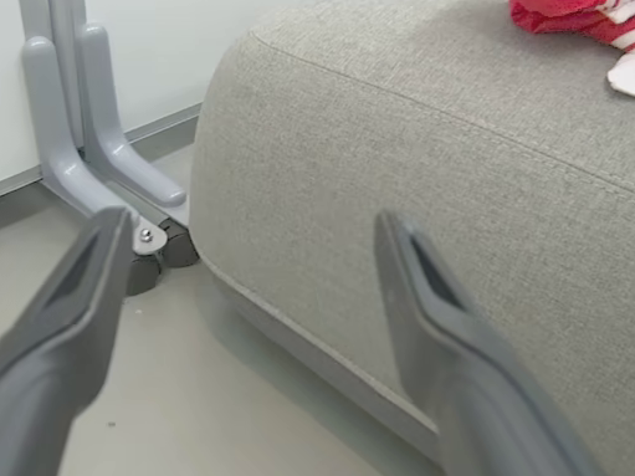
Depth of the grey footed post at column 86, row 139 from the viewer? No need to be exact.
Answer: 29 inches
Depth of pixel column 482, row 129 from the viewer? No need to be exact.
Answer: 15 inches
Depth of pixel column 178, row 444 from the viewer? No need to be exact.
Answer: 21 inches
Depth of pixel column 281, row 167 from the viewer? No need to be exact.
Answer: 18 inches
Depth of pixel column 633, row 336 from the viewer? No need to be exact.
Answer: 14 inches
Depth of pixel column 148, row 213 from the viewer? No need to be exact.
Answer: 28 inches
